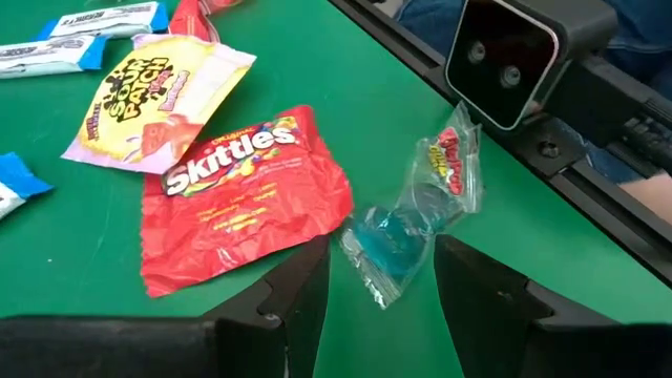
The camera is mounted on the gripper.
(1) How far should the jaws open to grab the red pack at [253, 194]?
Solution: 81 mm
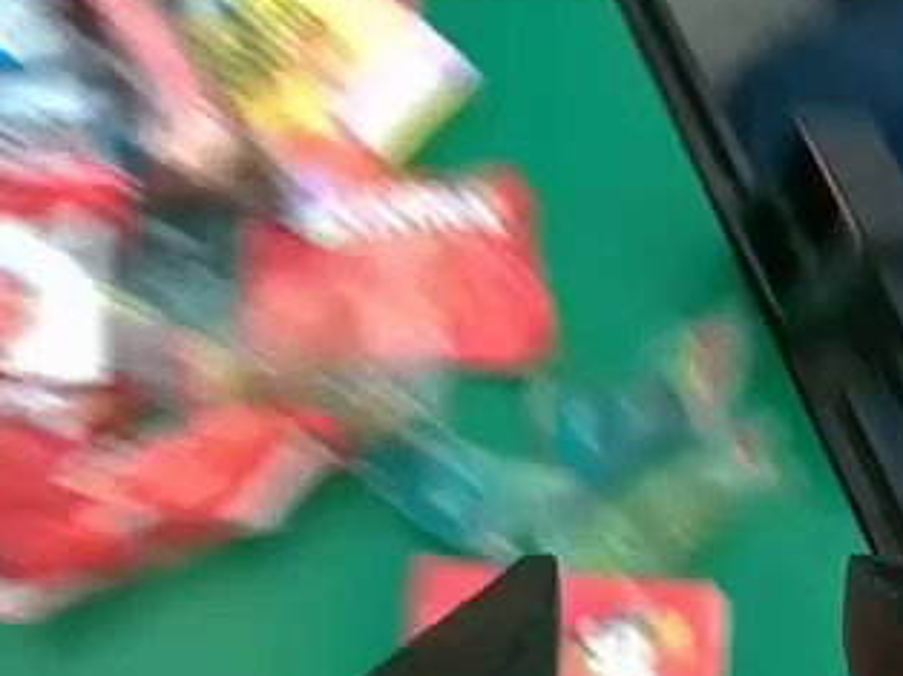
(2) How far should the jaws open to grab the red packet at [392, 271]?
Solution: 81 mm
